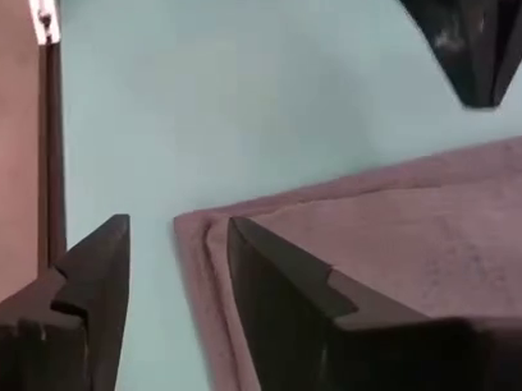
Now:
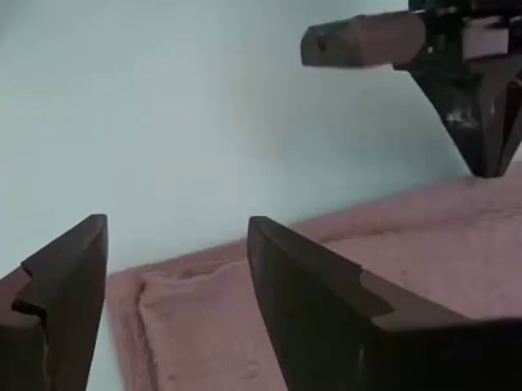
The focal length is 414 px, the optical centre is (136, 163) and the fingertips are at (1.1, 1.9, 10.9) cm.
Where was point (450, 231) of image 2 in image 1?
[484, 187]
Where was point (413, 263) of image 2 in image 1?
[452, 213]
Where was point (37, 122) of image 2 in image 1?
[109, 87]
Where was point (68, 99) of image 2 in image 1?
[137, 66]
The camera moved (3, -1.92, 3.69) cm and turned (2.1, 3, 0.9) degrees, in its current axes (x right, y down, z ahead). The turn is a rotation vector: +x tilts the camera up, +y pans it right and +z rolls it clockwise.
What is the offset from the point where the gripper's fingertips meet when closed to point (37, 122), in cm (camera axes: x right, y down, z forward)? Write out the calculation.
Same point in image 1: (109, 87)
Lens distortion: small
Corrected for the turn = (109, 87) rotated by (-2.1, -3, -0.9) degrees = (86, 103)
Parallax in x = 86 - 37 = 49 px
Pixels from centre = 86 - 136 = -50 px
Depth = (focal length * move right - pixels from centre * move ahead) / parallax = (414 * 3 - (-50) * 3.69) / 49 = (1242 - (-184.5)) / 49 = 1426.5 / 49 = 29.1 cm
Right of the camera = (x - centre x) * depth / focal length = (37 - 136) * 29.1 / 414 = -7.0 cm
Down from the camera = (y - centre y) * depth / focal length = (122 - 163) * 29.1 / 414 = -2.9 cm
Offset = (right, down, depth) - fingertips = (-7.0, -2.9, 29.1) - (1.1, 1.9, 10.9) = (-8.1, -4.8, 18.2) cm
Would closing now pinch that exact spot? no
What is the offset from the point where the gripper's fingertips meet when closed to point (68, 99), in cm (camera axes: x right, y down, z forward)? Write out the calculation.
Same point in image 1: (137, 66)
Lens distortion: small
Corrected for the turn = (137, 66) rotated by (-2.1, -3, -0.9) degrees = (114, 82)
Parallax in x = 114 - 68 = 46 px
Pixels from centre = 114 - 136 = -22 px
Depth = (focal length * move right - pixels from centre * move ahead) / parallax = (414 * 3 - (-22) * 3.69) / 46 = (1242 - (-81.18)) / 46 = 1323.18 / 46 = 28.8 cm
Right of the camera = (x - centre x) * depth / focal length = (68 - 136) * 28.8 / 414 = -4.7 cm
Down from the camera = (y - centre y) * depth / focal length = (99 - 163) * 28.8 / 414 = -4.5 cm
Offset = (right, down, depth) - fingertips = (-4.7, -4.5, 28.8) - (1.1, 1.9, 10.9) = (-5.8, -6.4, 17.9) cm
Would closing now pinch that exact spot? no
